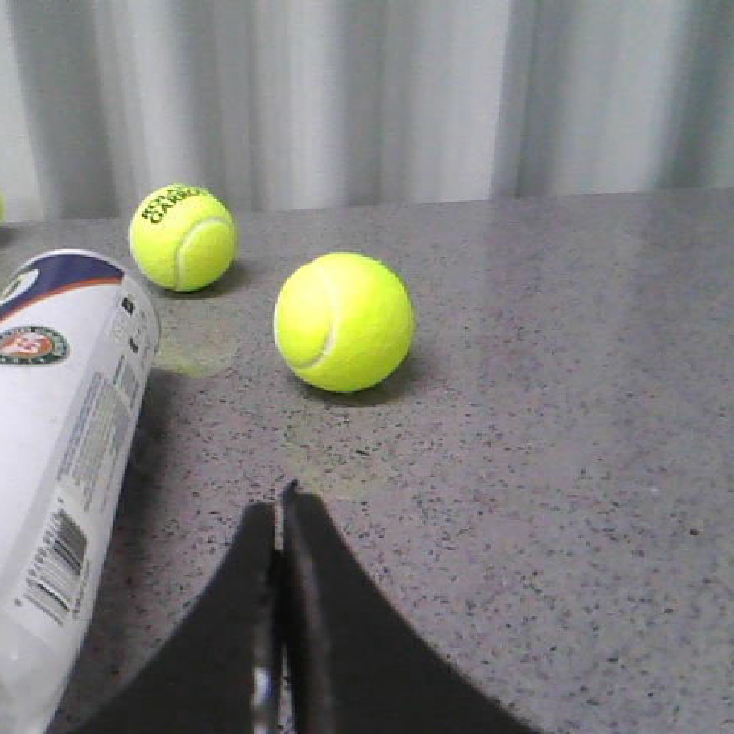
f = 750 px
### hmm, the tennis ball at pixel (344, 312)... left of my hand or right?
right

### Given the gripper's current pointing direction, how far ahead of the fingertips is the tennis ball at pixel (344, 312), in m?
0.220 m

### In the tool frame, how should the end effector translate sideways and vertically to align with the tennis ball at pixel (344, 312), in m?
right 0.028 m / down 0.031 m

